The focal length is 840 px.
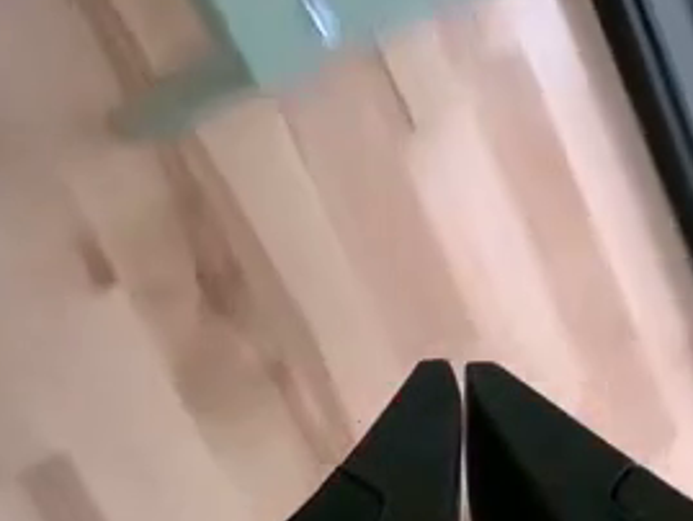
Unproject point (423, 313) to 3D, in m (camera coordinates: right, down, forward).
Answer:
(0.035, 0.024, 0.378)

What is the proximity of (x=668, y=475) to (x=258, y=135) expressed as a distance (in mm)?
282

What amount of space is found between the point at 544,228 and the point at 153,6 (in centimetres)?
20.7

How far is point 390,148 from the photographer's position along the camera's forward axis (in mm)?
374

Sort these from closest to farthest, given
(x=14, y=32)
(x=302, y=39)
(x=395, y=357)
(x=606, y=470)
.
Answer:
1. (x=606, y=470)
2. (x=302, y=39)
3. (x=14, y=32)
4. (x=395, y=357)

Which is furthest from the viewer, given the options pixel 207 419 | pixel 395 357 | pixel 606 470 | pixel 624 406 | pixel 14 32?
pixel 624 406

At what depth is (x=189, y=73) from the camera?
0.335 metres

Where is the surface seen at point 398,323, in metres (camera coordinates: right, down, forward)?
(0.023, 0.028, 0.371)

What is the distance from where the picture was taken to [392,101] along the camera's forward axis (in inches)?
14.78

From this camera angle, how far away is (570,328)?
16.31 inches

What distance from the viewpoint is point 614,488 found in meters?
0.070

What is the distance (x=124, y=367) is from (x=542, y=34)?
254 mm

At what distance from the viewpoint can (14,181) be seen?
1.007 ft

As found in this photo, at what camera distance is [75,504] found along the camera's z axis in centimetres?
31.0

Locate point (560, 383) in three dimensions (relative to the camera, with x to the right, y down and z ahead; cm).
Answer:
(10.6, 6.0, 40.9)

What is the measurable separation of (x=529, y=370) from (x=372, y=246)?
0.103 metres

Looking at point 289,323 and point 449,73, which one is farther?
point 449,73

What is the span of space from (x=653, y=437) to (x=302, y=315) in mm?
210

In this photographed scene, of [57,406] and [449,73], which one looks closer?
[57,406]

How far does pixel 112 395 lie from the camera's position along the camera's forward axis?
1.042 feet

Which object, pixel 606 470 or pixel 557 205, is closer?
pixel 606 470

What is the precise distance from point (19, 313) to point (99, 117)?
0.078 m

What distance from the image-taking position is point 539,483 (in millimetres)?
73
